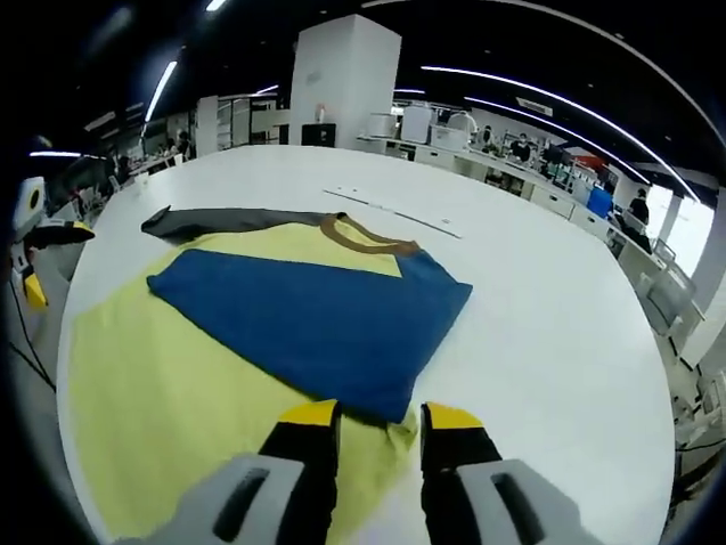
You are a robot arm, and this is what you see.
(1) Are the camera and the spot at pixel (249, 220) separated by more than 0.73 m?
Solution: no
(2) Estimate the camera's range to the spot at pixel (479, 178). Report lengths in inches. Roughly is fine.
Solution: 148 in
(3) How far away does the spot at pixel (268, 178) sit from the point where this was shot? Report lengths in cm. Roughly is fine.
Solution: 57 cm
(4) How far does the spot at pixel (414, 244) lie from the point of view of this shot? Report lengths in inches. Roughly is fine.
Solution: 12 in
